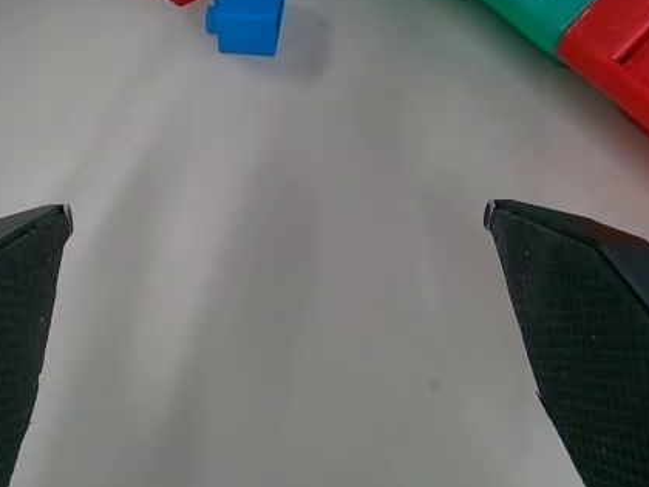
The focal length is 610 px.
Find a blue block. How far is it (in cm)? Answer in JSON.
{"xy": [246, 11], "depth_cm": 19.9}
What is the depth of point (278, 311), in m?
0.149
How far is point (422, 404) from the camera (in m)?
0.132
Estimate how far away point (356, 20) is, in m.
0.222
